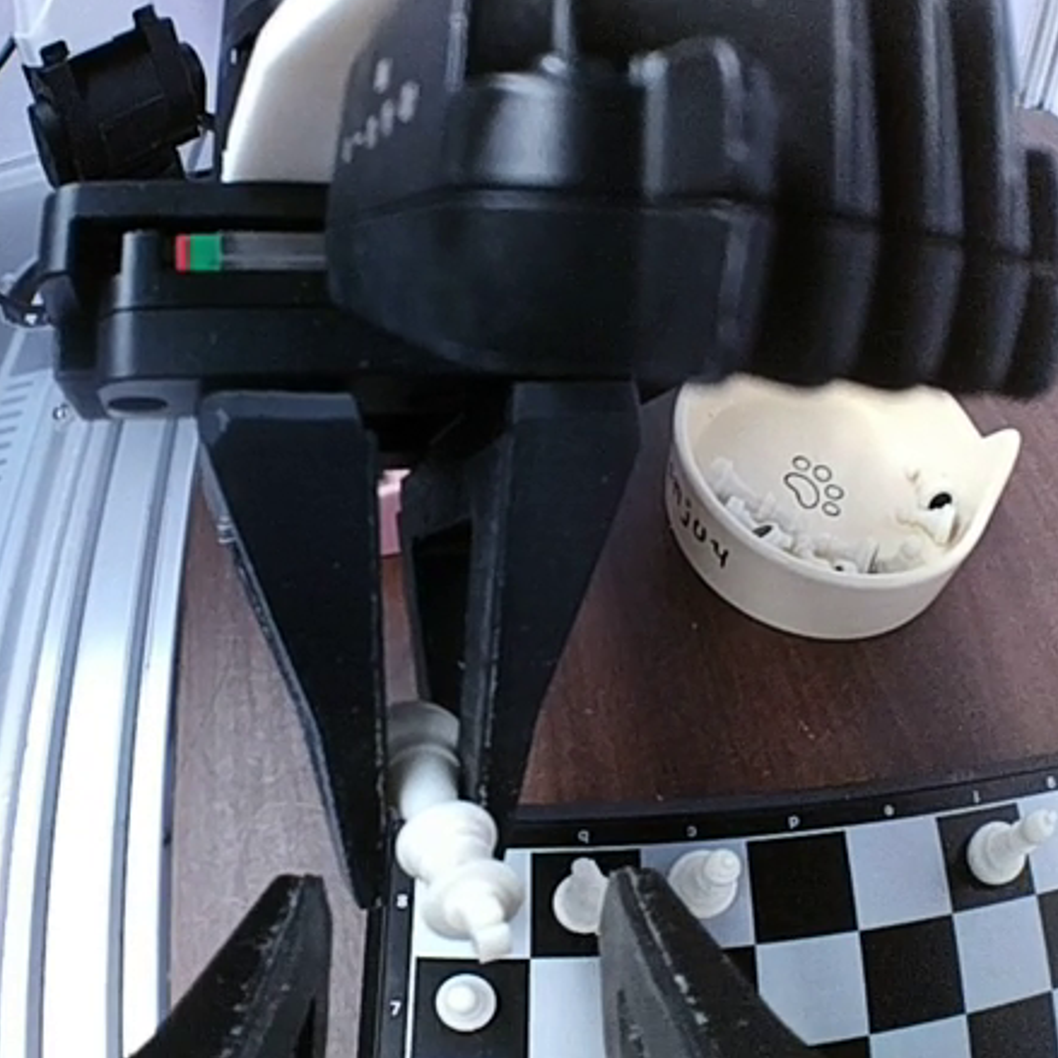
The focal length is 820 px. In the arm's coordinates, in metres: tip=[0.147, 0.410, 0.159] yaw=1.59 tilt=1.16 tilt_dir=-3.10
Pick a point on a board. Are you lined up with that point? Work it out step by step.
Board: at (861, 926)
Spot straight below the gripper: (466, 914)
Offset right in the picture ~ 0.104 m
Offset up in the picture ~ 0.010 m
Picture right, in the arm's axes = (cos(yaw), sin(yaw)) = (cos(1.59), sin(1.59)) = (-0.019, 1.000)
Picture up, in the arm's axes = (-sin(yaw), cos(yaw)) = (-1.000, -0.019)
Move = offset right * picture right + offset up * picture up = 0.104 * (-0.019, 1.000) + 0.010 * (-1.000, -0.019) = (-0.012, 0.104) m
Goal = tip + move = (0.147, 0.410) + (-0.012, 0.104) = (0.135, 0.514) m
Distance to move = sqrt((-0.012)**2 + 0.104**2) = 0.105 m
Lined up (within 0.02 m)? 0.105 >= 0.02, so no
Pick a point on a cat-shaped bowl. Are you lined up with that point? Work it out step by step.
Cat-shaped bowl: at (830, 507)
Spot straight below the gripper: (466, 914)
Offset right in the picture ~ 0.135 m
Offset up in the picture ~ 0.166 m
Picture right, in the arm's axes = (cos(yaw), sin(yaw)) = (cos(1.59), sin(1.59)) = (-0.019, 1.000)
Picture up, in the arm's axes = (-sin(yaw), cos(yaw)) = (-1.000, -0.019)
Move = offset right * picture right + offset up * picture up = 0.135 * (-0.019, 1.000) + 0.166 * (-1.000, -0.019) = (-0.169, 0.132) m
Goal = tip + move = (0.147, 0.410) + (-0.169, 0.132) = (-0.022, 0.542) m
Distance to move = sqrt((-0.169)**2 + 0.132**2) = 0.214 m
Lined up (within 0.02 m)? 0.214 >= 0.02, so no
